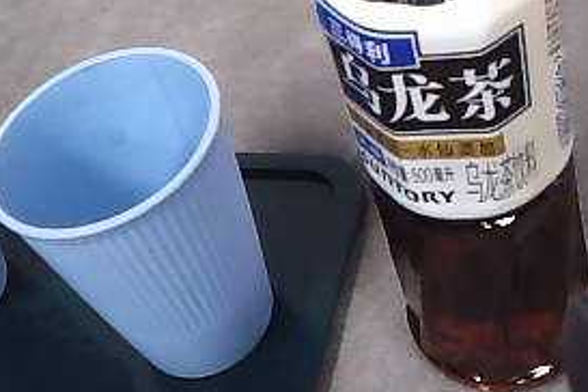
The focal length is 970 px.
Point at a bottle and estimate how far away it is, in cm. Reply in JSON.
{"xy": [438, 9], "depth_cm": 22.1}
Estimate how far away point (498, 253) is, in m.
0.280
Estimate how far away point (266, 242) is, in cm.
40.2
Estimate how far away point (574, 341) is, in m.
0.119
